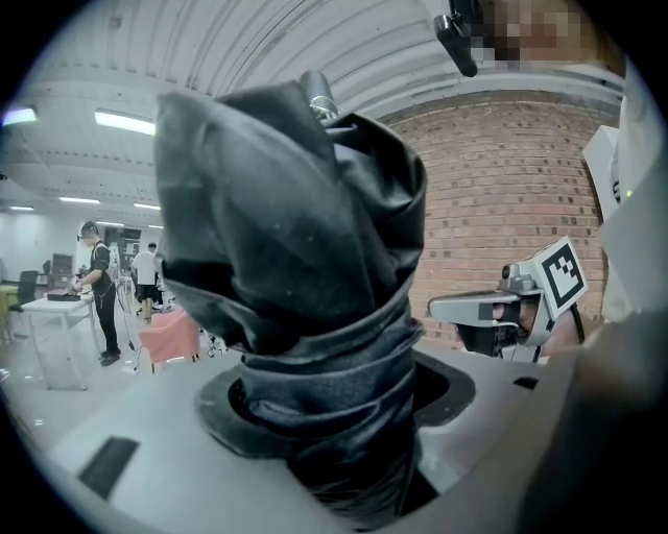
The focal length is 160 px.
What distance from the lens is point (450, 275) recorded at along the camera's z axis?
0.768m

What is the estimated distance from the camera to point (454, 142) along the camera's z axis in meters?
0.719

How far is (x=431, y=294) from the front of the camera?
825 millimetres

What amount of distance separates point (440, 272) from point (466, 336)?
30.76 inches

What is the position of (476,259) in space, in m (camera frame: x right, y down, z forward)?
(0.763, -0.034, 0.683)

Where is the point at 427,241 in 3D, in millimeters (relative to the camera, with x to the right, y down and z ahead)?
(547, -143, 850)

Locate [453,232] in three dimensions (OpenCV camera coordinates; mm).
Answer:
(671, -190, 761)

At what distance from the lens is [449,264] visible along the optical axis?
30.42 inches

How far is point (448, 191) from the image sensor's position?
30.45 inches

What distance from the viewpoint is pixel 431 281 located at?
830mm

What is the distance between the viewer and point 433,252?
0.828 meters

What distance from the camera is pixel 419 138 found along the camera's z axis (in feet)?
2.821

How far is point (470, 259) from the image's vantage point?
0.704 meters

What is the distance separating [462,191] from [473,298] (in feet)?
3.139
